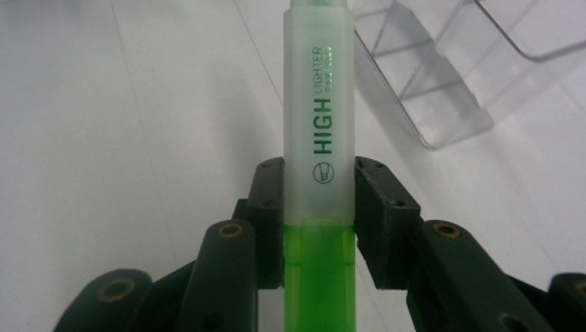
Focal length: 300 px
Q1. Need depth of the green highlighter at (318, 139) from the camera. [cm] Reply in plain English.
A1. The estimated depth of the green highlighter at (318, 139) from the camera is 8.4 centimeters.

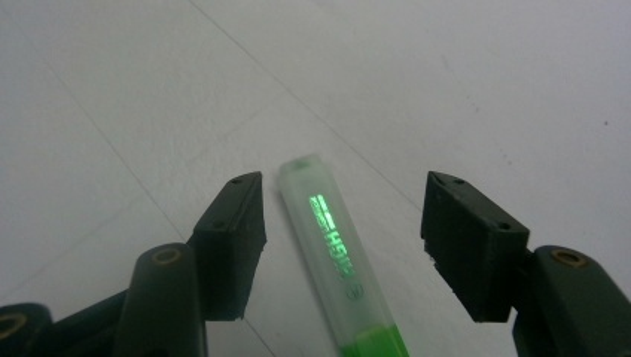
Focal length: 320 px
Q2. Need depth of the point at (418, 17) from the camera. [cm] Reply in plain English.
A2. The estimated depth of the point at (418, 17) from the camera is 21.1 centimeters.

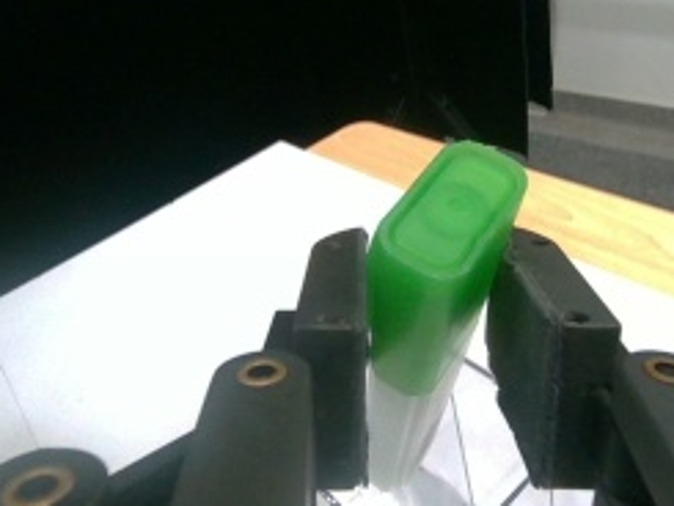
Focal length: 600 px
Q3. Need depth of the green cap at (447, 237) from the camera. [cm] Reply in plain English.
A3. The estimated depth of the green cap at (447, 237) from the camera is 8.8 centimeters.

